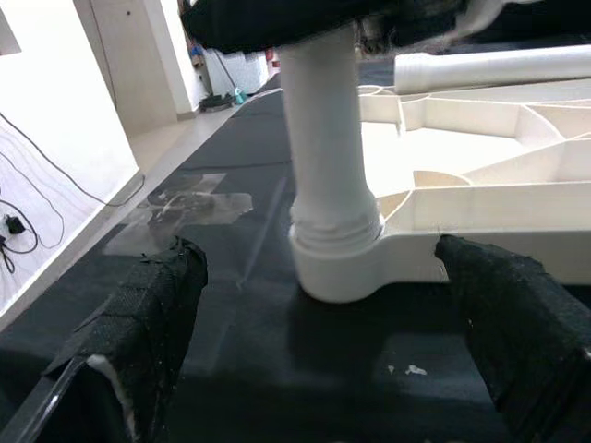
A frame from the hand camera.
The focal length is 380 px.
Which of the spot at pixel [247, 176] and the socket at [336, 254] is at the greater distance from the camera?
The spot at pixel [247, 176], by depth.

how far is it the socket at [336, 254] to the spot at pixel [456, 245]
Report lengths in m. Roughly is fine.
Roughly 0.12 m in a straight line.

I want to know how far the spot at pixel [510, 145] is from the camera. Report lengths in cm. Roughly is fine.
Depth: 35 cm.

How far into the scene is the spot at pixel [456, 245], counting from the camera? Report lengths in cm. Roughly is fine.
I'd estimate 10 cm.

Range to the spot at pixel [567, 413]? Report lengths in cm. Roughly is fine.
Depth: 6 cm.

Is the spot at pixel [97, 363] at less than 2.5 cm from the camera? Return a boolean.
false

